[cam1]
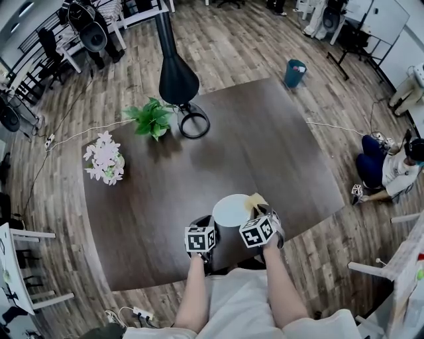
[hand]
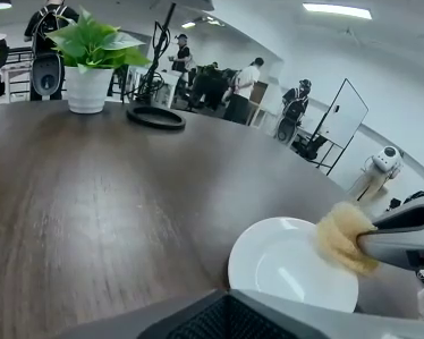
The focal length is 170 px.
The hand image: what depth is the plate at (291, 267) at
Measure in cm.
13.9
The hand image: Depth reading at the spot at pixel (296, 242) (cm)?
16.5
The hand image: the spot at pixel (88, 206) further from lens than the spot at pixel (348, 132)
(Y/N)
N
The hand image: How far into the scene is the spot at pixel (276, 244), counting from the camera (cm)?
15.6
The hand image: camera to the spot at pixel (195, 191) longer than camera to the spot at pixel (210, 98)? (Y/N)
N
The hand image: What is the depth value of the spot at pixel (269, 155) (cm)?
46.3
